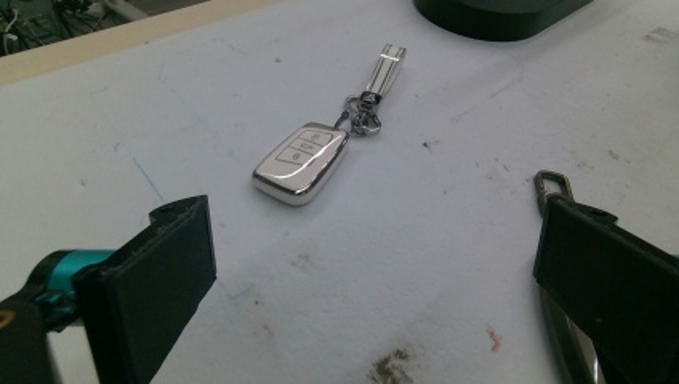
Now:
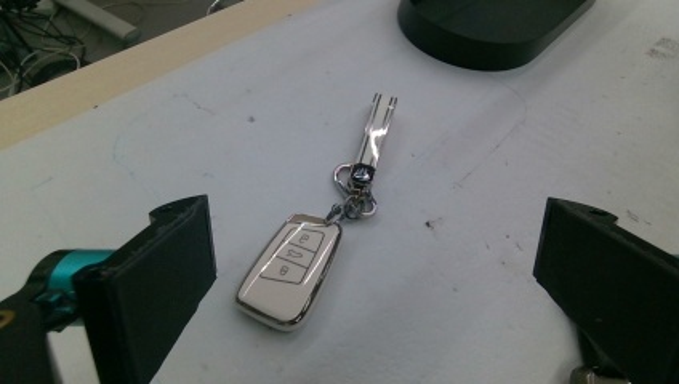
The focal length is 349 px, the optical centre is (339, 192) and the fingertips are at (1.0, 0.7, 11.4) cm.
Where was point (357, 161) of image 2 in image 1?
[366, 90]
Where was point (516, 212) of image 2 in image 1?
[506, 143]
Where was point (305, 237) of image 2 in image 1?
[316, 136]
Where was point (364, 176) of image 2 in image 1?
[371, 100]
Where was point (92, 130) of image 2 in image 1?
[142, 58]
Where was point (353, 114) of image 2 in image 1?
[365, 63]
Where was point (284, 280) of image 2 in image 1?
[295, 162]
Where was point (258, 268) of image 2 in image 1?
[275, 153]
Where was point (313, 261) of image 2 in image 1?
[321, 150]
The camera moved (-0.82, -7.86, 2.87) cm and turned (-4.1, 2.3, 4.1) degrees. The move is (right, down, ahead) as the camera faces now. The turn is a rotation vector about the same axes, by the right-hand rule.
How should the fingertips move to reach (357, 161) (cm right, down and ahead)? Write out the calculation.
In image 1: (366, 90)
Lens distortion: small
With the camera's turn undone = (366, 90) rotated by (4.1, -2.3, -4.1) degrees = (344, 61)
Shift in y = 61 − 161 = -100 px
Pixels from centre = 61 − 192 = -131 px
Depth = (focal length × move down − pixels from centre × move ahead) / shift = (349 × (-7.86) − (-131) × 2.87) / (-100) = (-2743.14 − (-375.97)) / (-100) = -2367.17 / (-100) = 23.7 cm
Right of the camera = (x − centre x) × depth / focal length = (357 − 339) × 23.7 / 349 = 1.2 cm
Down from the camera = (y − centre y) × depth / focal length = (161 − 192) × 23.7 / 349 = -2.1 cm
Offset = (right, down, depth) − fingertips = (1.2, -2.1, 23.7) − (1.0, 0.7, 11.4) = (0.2, -2.8, 12.3) cm
Between the fingers? no
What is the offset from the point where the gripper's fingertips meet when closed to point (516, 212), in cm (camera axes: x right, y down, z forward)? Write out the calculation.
In image 1: (506, 143)
Lens distortion: small
With the camera's turn undone = (506, 143) rotated by (4.1, -2.3, -4.1) degrees = (486, 107)
Shift in y = 107 − 212 = -105 px
Pixels from centre = 107 − 192 = -85 px
Depth = (focal length × move down − pixels from centre × move ahead) / shift = (349 × (-7.86) − (-85) × 2.87) / (-105) = (-2743.14 − (-243.95)) / (-105) = -2499.19 / (-105) = 23.8 cm
Right of the camera = (x − centre x) × depth / focal length = (516 − 339) × 23.8 / 349 = 12.1 cm
Down from the camera = (y − centre y) × depth / focal length = (212 − 192) × 23.8 / 349 = 1.4 cm
Offset = (right, down, depth) − fingertips = (12.1, 1.4, 23.8) − (1.0, 0.7, 11.4) = (11.1, 0.7, 12.4) cm
Between the fingers? no
